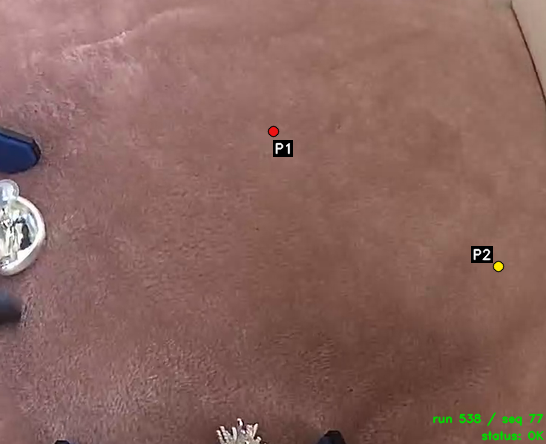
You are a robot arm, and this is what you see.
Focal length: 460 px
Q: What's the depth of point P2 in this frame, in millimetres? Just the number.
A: 137
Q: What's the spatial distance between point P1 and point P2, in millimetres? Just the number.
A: 87
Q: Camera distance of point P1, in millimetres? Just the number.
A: 155
